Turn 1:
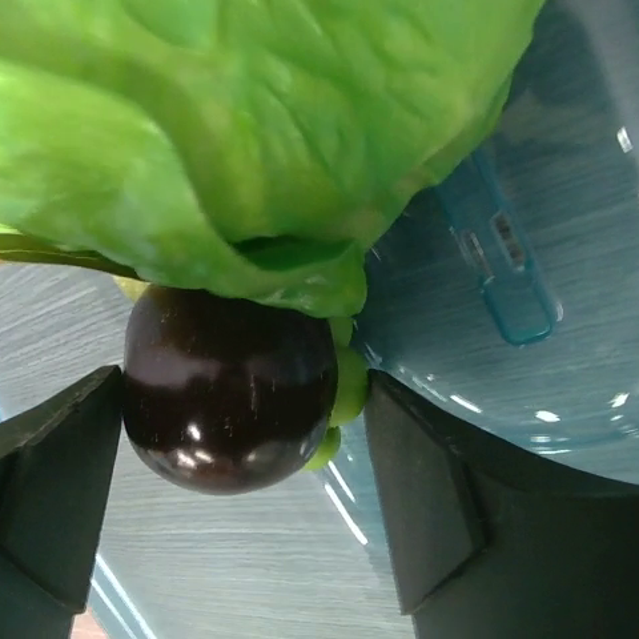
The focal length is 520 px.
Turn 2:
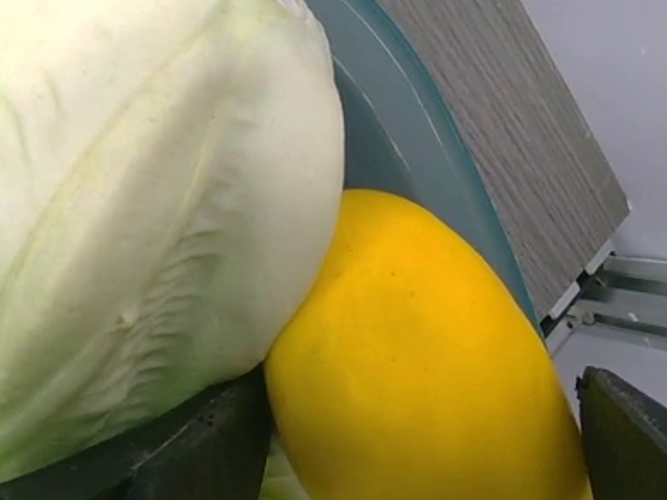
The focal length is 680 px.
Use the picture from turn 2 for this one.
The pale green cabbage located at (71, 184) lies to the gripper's left.
